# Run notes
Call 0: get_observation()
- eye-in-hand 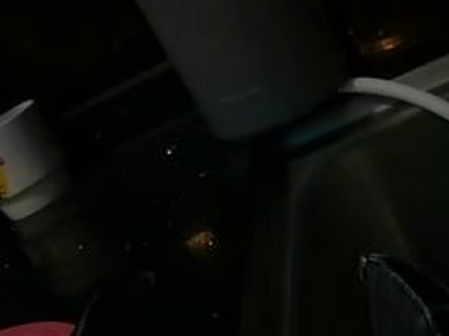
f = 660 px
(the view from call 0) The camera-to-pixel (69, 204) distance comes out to 536 mm.
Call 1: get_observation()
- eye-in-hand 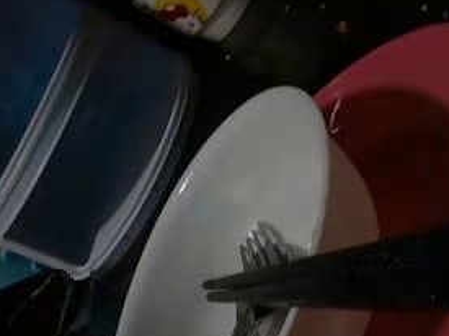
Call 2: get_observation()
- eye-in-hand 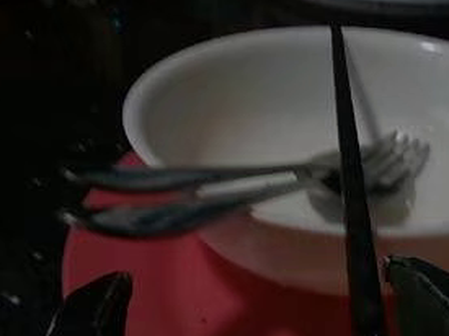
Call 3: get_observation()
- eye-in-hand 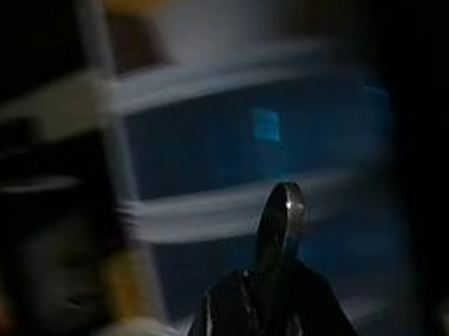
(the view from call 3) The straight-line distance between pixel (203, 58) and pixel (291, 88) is 77 mm.
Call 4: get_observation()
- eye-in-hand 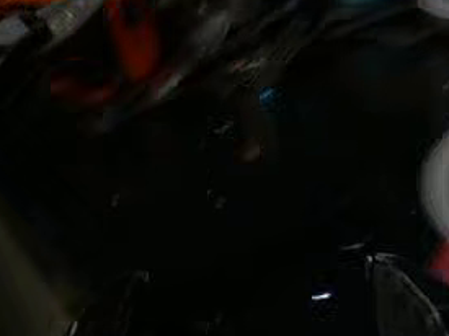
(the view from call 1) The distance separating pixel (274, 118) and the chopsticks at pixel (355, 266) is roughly 152 mm.
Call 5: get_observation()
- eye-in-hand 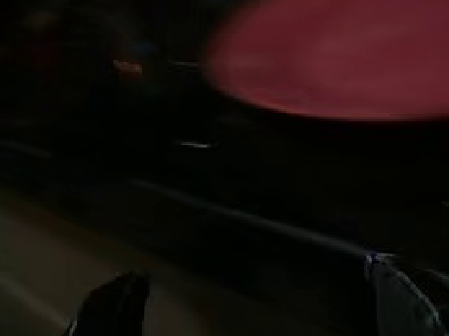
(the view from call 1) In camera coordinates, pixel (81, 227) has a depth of 580 mm.
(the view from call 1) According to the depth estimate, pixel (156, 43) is 606 mm from the camera.
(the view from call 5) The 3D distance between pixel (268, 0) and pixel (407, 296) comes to 288 mm.
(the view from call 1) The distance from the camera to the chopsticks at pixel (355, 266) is 115 mm.
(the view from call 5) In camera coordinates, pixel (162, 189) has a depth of 271 mm.
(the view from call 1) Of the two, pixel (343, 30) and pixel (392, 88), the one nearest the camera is pixel (392, 88).
